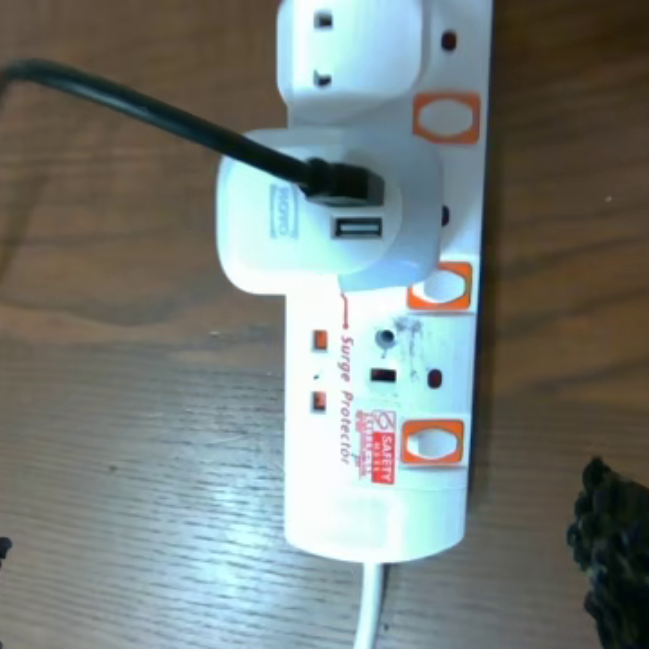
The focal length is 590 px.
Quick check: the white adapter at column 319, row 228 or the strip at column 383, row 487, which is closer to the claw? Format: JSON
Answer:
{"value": "white adapter"}
